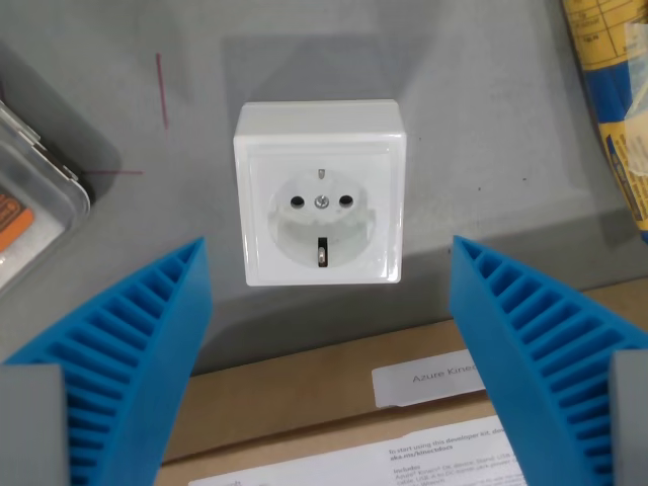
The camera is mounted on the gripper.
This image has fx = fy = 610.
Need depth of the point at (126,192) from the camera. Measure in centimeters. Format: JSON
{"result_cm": 27.1}
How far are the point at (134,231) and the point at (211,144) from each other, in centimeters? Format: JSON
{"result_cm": 5.6}
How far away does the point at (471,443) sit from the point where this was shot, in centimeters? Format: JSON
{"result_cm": 26.0}
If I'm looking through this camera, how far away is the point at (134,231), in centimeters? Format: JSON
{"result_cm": 28.0}
